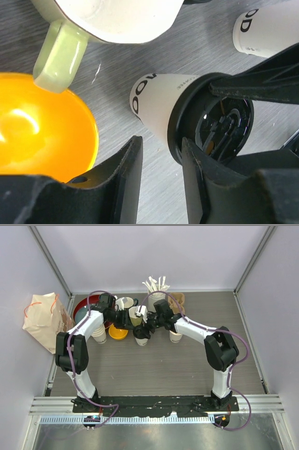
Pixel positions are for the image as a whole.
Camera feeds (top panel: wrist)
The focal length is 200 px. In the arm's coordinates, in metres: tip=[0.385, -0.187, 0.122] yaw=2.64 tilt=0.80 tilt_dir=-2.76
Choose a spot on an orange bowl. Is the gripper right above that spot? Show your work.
Orange bowl: pixel (36, 129)
Spot straight below the gripper: (110, 108)
Error right in the picture ≈ -0.076 m
Error up in the picture ≈ -0.003 m
Picture right, in the arm's axes = (cos(yaw), sin(yaw)) = (cos(2.64), sin(2.64)) = (-0.877, 0.481)
Picture up, in the arm's axes = (-sin(yaw), cos(yaw)) = (-0.481, -0.877)
Move = error right * picture right + error up * picture up = -0.076 * (-0.877, 0.481) + (-0.003) * (-0.481, -0.877) = (0.068, -0.034) m
Target = tip + move = (0.385, -0.187) + (0.068, -0.034) = (0.453, -0.221) m
Length of the move = sqrt(0.068^2 + (-0.034)^2) = 0.076 m
Lined up (within 0.02 m)? 0.076 >= 0.02, so no
